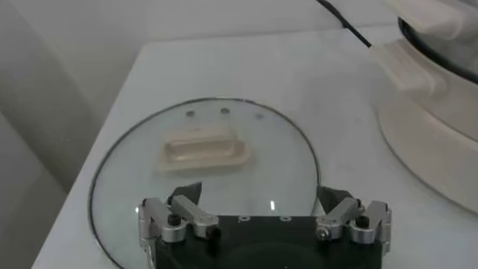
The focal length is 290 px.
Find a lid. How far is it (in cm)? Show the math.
Position in the image: (222, 143)
Edges: (89, 221), (304, 134)
Apparent size = √((304 − 89)² + (221 − 134)²) = 232 px
Real size ≈ 28.6 cm
Depth = focal length × real size / apparent size = 290 × 28.6 / 232 = 35.8 cm
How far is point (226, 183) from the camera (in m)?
0.347
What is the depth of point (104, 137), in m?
0.427
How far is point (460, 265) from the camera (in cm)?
27.1
